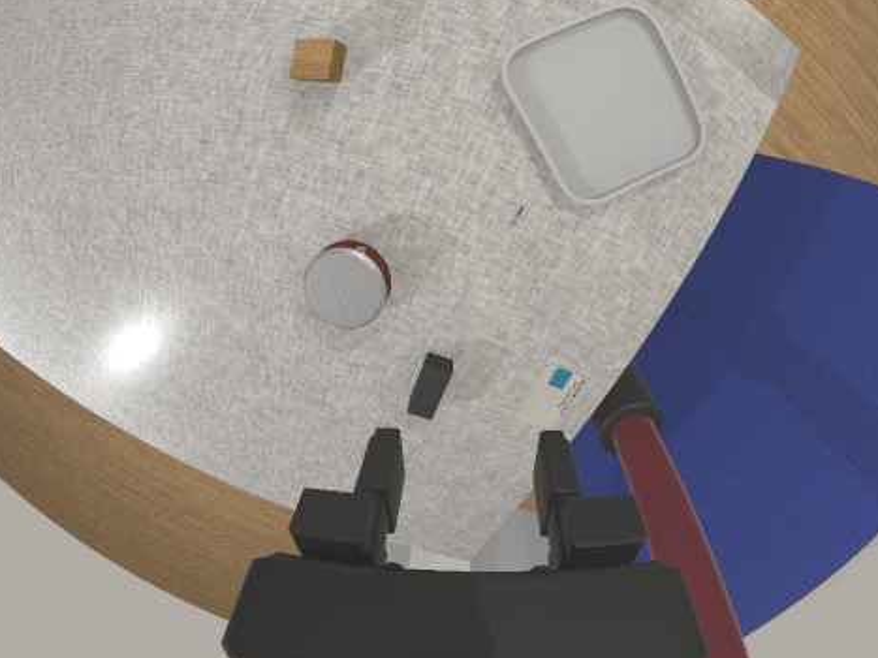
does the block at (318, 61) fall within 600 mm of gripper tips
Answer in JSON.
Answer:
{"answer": true}
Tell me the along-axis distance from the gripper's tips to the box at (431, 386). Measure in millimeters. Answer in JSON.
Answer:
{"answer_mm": 258}
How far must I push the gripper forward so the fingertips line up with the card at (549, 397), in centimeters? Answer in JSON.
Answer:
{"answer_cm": 28.8}
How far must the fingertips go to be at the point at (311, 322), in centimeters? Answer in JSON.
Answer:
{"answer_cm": 34.9}
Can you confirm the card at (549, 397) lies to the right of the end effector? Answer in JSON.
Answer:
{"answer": true}
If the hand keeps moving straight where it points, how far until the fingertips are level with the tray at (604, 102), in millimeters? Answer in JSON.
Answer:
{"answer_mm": 282}
